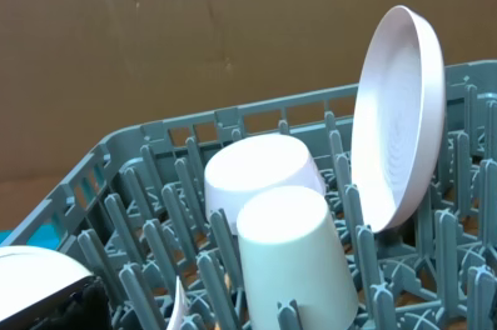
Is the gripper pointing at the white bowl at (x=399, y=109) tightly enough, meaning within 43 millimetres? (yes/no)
no
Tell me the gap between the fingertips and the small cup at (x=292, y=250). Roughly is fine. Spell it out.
one hundred thirty-five millimetres
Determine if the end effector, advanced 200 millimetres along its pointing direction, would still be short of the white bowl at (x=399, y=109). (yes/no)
yes
